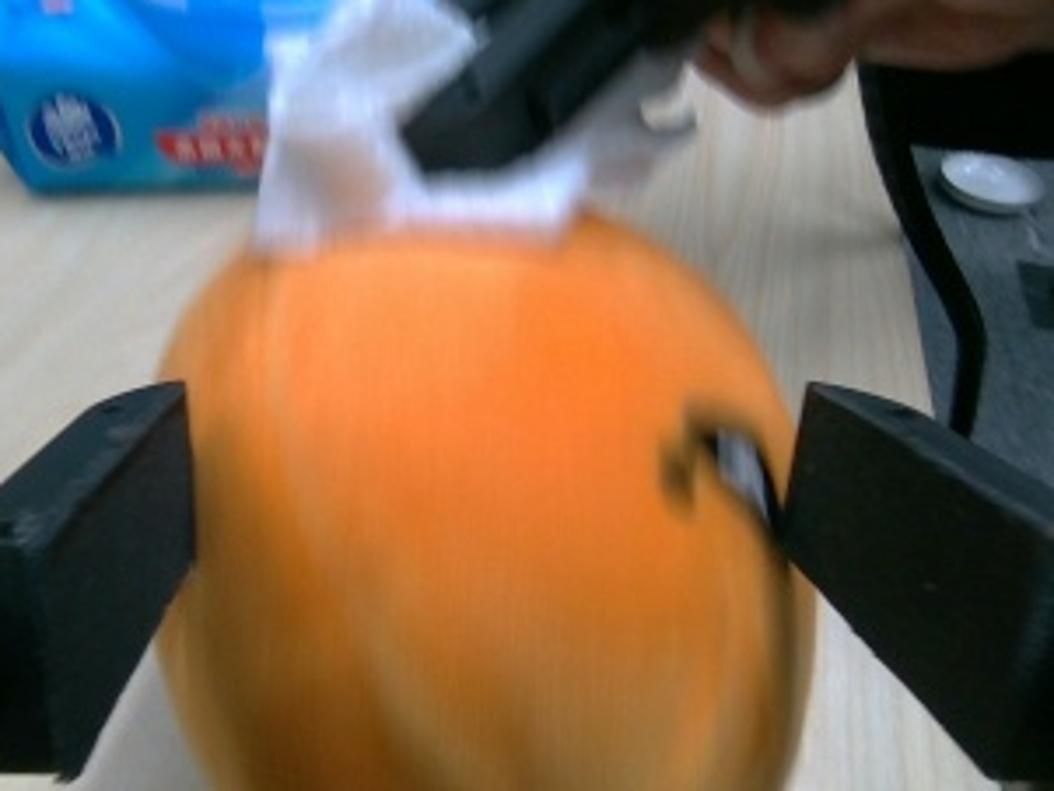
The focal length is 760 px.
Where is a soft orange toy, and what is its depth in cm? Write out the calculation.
Location: (491, 607)
Endpoints: (197, 504), (744, 504)
Size in the image = 744 - 197 = 547 px
Real size ≈ 6.7 cm
Depth = focal length · real size / size in the image = 760 · 6.7 / 547 = 9.3 cm
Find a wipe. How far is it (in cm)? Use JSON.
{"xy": [344, 187], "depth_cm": 11.7}
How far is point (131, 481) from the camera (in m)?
0.076
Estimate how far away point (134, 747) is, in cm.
16.6
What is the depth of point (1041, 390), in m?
1.067
